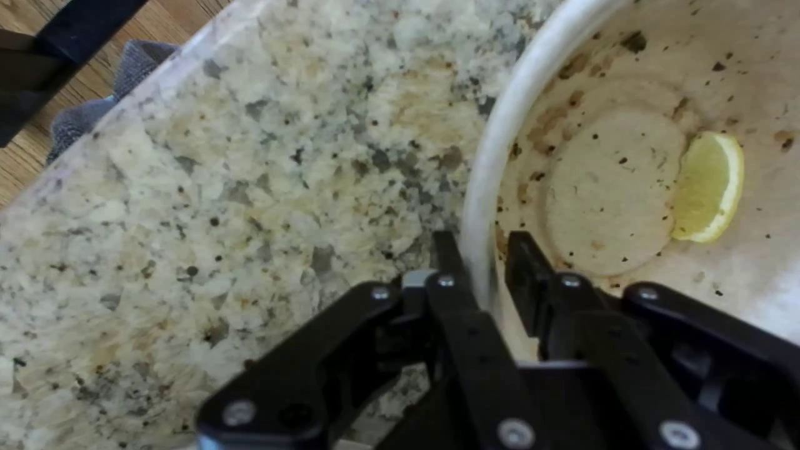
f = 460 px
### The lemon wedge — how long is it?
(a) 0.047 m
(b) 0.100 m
(a) 0.047 m

